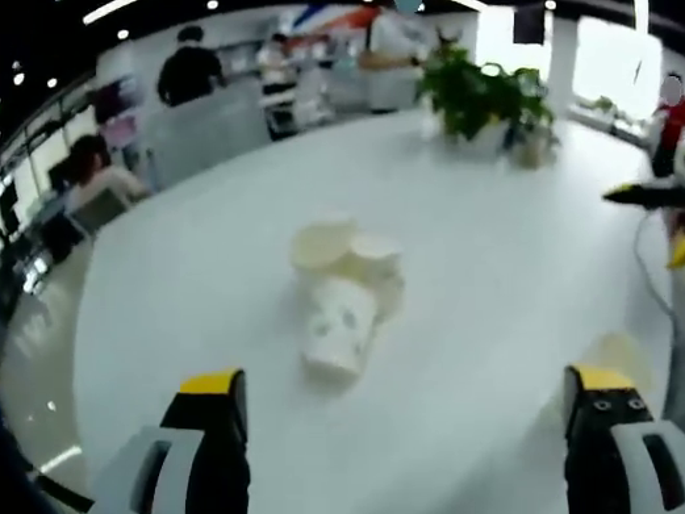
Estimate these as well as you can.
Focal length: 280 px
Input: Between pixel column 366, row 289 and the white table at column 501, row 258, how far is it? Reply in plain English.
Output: Around 22.0 cm, point to point.
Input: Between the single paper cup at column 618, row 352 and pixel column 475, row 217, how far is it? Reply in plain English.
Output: Around 34.8 cm, point to point.
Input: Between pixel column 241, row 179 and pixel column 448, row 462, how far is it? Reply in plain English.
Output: Around 75.2 cm, point to point.
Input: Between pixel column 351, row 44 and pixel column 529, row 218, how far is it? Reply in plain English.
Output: Around 516.9 cm, point to point.
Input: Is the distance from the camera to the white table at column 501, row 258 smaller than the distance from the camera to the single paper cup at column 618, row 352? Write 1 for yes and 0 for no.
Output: 0
